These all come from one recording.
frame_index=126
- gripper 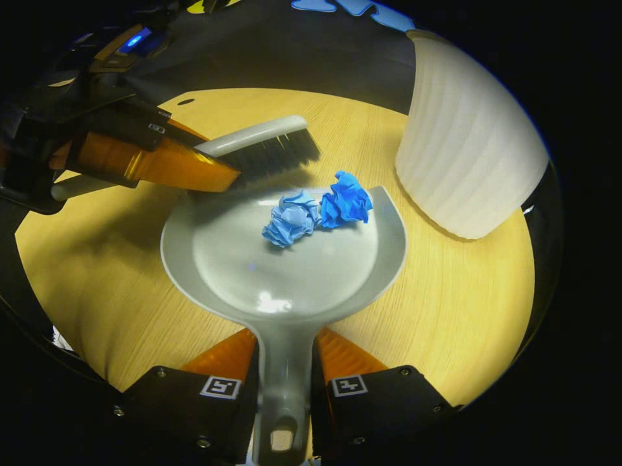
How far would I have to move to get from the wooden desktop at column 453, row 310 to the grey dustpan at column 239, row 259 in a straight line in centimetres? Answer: 23.3
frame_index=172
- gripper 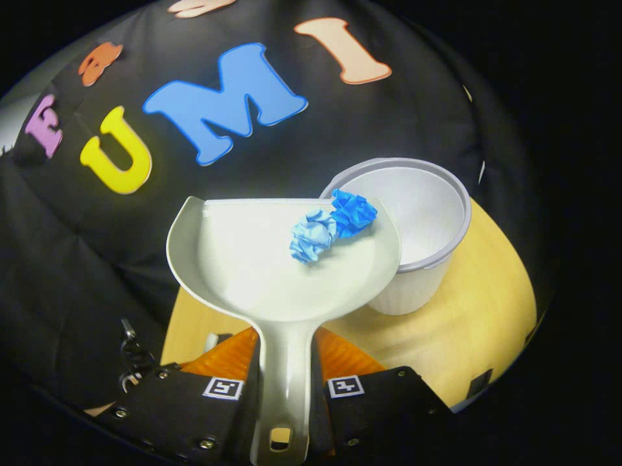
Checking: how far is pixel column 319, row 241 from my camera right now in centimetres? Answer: 17.2
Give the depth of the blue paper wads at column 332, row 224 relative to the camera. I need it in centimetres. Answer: 18.1
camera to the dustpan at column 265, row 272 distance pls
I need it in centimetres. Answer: 16.3
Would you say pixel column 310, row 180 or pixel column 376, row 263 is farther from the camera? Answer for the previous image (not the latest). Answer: pixel column 310, row 180
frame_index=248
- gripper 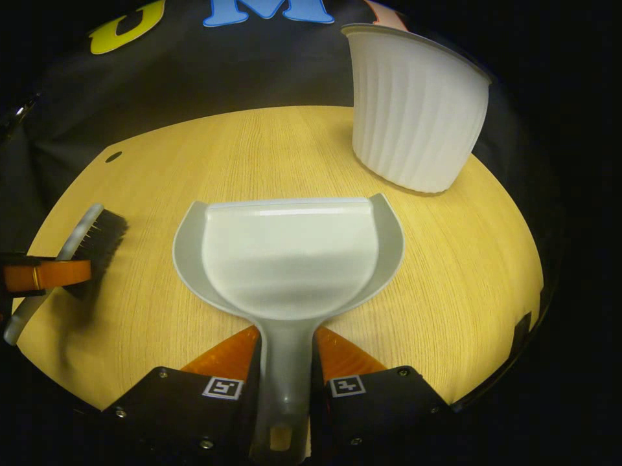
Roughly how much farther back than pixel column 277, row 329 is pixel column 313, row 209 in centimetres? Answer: 8.6
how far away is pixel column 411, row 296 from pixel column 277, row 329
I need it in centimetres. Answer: 13.1
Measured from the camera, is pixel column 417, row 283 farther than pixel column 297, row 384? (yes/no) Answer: Yes.
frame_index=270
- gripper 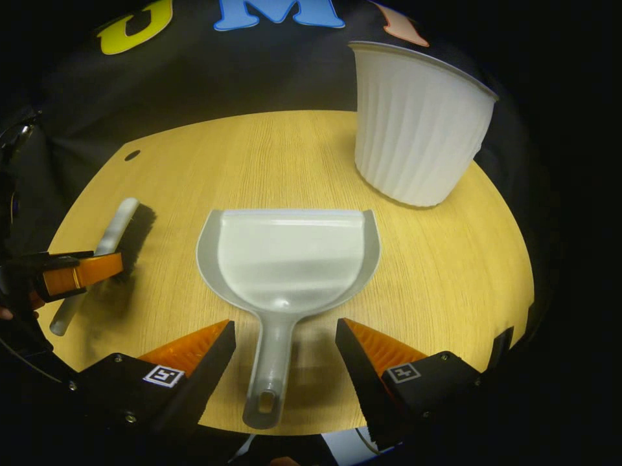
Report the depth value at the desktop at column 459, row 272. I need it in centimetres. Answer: 18.1
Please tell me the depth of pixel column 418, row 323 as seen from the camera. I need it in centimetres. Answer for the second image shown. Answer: 30.8
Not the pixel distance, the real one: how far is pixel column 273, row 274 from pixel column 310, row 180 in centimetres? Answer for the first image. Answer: 14.1
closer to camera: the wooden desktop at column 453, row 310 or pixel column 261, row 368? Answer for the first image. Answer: pixel column 261, row 368
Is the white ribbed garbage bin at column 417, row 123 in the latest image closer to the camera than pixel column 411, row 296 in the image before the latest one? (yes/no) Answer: Yes.
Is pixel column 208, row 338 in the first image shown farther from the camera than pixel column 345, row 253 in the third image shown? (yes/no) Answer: No.
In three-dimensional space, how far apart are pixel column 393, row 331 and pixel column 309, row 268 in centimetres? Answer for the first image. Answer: 10.6
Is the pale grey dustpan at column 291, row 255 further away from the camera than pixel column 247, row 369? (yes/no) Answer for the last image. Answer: Yes.
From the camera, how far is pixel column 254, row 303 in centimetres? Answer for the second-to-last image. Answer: 16.0
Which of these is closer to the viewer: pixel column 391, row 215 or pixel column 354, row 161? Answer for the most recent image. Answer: pixel column 391, row 215
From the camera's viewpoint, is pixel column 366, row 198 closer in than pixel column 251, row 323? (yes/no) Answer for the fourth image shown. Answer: No.
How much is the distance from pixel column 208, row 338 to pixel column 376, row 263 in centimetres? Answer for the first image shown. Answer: 16.2
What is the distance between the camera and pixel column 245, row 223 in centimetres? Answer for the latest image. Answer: 20.6
